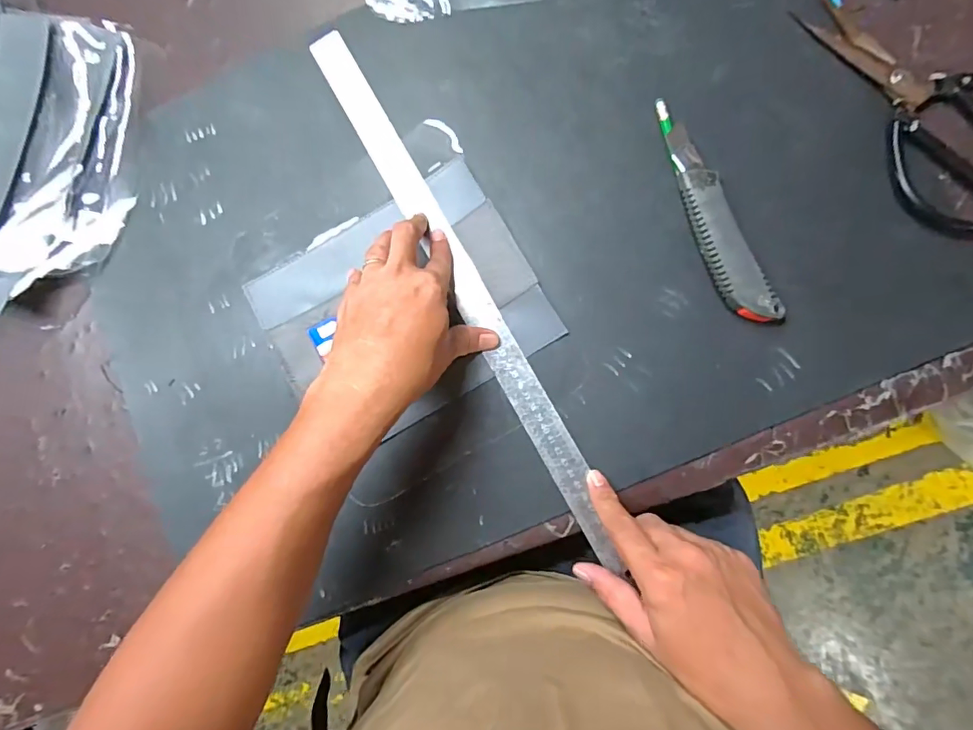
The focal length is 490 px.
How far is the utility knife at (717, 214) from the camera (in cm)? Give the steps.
Opposite edges: (655, 101), (765, 322)
Real size parallel to the image plane ≈ 19.1 cm
Size in the image = √((765 − 655)² + (322 − 101)²) = 247 px
Depth = focal length × real size / size in the image = 490 × 19.1 / 247 = 37.9 cm
